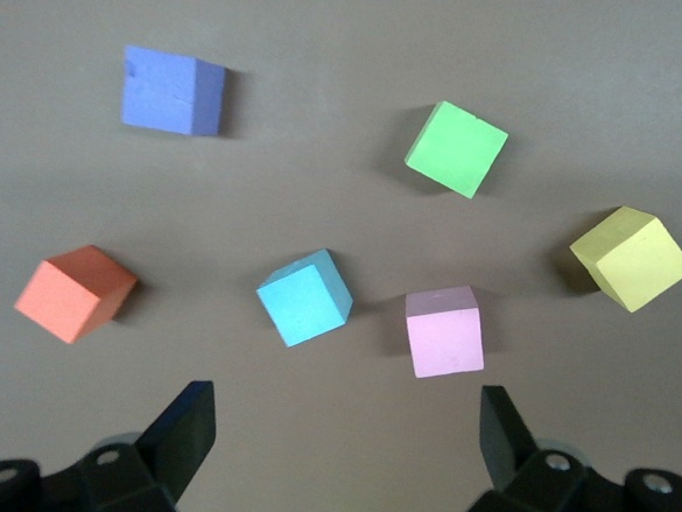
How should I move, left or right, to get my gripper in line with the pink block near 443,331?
right
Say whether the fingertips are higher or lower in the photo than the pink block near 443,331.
lower
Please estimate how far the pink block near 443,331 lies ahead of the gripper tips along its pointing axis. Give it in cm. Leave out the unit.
23.0
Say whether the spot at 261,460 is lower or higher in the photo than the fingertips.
lower
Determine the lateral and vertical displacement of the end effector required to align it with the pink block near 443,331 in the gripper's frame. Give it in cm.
6.9 to the right; 4.1 down
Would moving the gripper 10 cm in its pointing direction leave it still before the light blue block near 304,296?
yep
